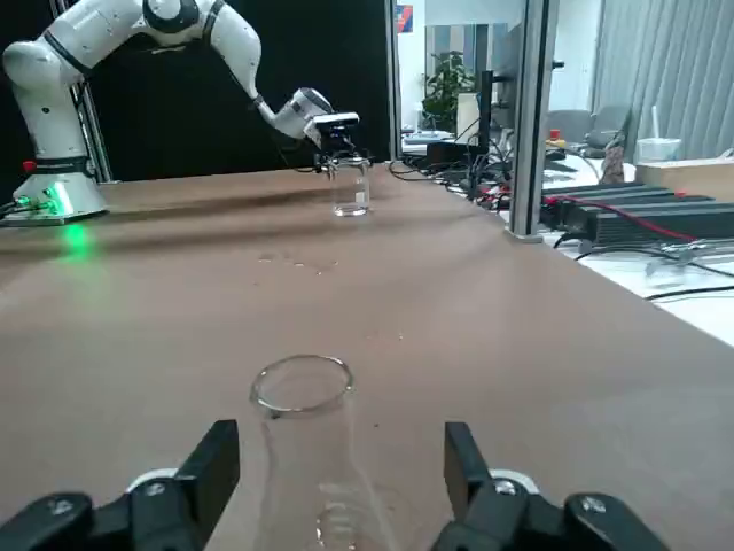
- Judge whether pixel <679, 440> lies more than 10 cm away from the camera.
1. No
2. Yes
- 2
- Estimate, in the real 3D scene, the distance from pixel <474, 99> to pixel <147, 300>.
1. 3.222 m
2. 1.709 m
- 2
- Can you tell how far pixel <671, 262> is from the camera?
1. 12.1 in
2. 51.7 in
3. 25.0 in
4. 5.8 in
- 3
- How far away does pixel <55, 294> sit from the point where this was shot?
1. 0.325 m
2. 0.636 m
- 2
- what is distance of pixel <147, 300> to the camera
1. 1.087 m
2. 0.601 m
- 2
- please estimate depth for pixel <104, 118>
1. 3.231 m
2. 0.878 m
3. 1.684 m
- 3
